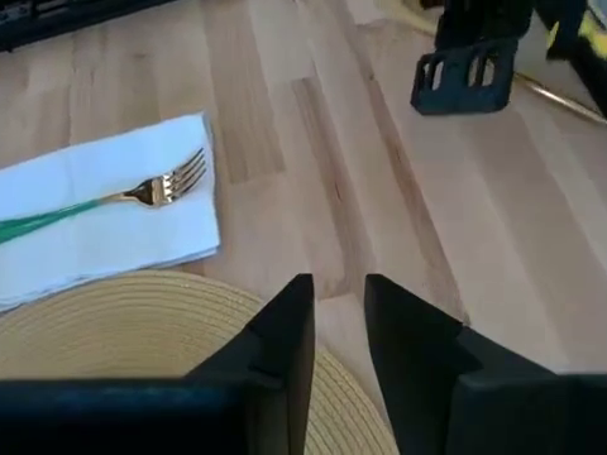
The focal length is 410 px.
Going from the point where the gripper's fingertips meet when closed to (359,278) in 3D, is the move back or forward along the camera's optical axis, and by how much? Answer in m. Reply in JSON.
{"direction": "forward", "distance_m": 0.153}

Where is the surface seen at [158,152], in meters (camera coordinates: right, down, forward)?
(-0.108, -0.056, 0.307)

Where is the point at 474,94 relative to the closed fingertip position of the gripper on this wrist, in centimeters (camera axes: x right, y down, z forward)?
(8.5, -9.2, 11.9)

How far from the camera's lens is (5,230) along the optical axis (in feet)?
0.997

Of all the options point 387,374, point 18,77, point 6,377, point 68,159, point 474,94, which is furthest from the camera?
point 18,77

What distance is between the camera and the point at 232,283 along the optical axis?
273mm

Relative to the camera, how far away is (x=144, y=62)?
367 mm

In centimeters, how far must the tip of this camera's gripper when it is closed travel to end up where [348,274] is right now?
15.7

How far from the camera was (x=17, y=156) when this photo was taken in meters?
0.343

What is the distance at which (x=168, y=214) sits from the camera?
0.290 metres

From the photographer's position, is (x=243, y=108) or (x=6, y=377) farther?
(x=243, y=108)

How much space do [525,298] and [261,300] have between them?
0.530 feet

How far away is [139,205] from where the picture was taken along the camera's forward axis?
0.974 ft

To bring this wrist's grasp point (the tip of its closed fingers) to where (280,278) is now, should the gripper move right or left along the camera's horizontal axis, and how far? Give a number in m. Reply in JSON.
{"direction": "left", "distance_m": 0.026}

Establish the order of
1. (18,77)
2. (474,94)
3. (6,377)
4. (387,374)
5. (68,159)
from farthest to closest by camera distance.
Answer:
(18,77)
(68,159)
(6,377)
(474,94)
(387,374)

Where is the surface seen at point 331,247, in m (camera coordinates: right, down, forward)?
(0.019, 0.013, 0.274)

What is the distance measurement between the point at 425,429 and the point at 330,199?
0.744 ft

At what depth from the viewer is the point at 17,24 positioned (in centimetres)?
37.8

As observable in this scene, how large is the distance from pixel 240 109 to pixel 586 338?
0.924 ft

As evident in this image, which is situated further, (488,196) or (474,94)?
(488,196)

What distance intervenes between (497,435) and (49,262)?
314 millimetres

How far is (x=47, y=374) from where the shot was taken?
263 mm

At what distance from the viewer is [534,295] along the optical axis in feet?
0.807

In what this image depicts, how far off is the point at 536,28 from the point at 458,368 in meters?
0.360

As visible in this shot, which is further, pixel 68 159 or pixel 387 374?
pixel 68 159

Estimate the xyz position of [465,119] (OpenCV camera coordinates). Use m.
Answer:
(0.119, -0.079, 0.299)

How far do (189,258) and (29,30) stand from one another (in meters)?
0.295
